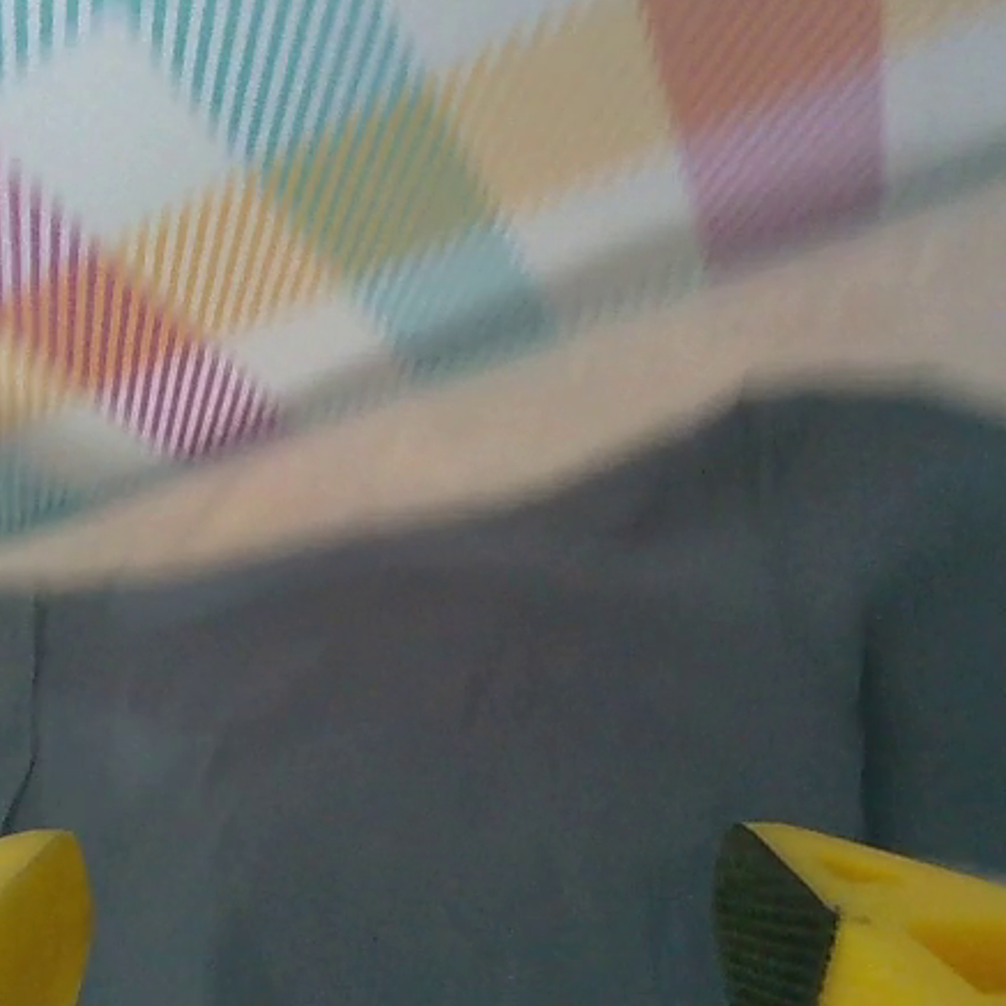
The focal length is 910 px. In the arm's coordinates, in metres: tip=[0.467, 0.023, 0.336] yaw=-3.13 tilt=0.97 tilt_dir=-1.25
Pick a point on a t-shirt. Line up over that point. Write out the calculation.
T-shirt: pixel (445, 763)
Spot straight below the gripper: (732, 941)
Gap right in the image ≈ -0.119 m
Gap up in the image ≈ 0.081 m
Image right, in the arm's axes = (cos(yaw), sin(yaw)) = (cos(-3.13), sin(-3.13)) = (-1.000, -0.012)
Image up, in the arm's axes = (-sin(yaw), cos(yaw)) = (0.012, -1.000)
Move = gap right × image right + gap up × image up = -0.119 × (-1.000, -0.012) + 0.081 × (0.012, -1.000) = (0.120, -0.080) m
Goal = tip + move = (0.467, 0.023) + (0.120, -0.080) = (0.587, -0.057) m
Distance to move = √(0.120² + (-0.080)²) = 0.144 m
Already lined up (within 0.02 m)? 0.144 ≥ 0.02, so no
